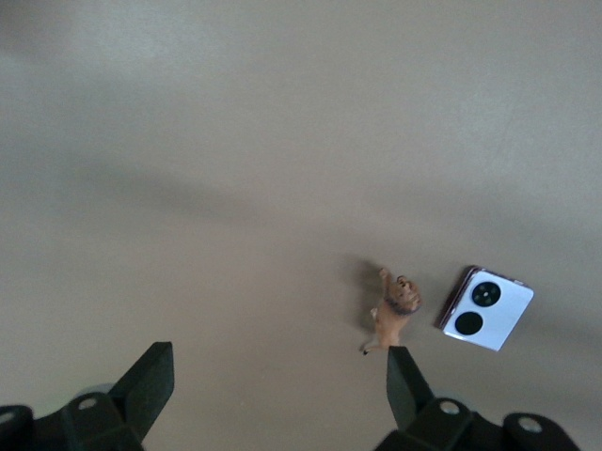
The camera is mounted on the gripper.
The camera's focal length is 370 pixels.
The approach-axis offset between the TCP and the phone is 234 mm.
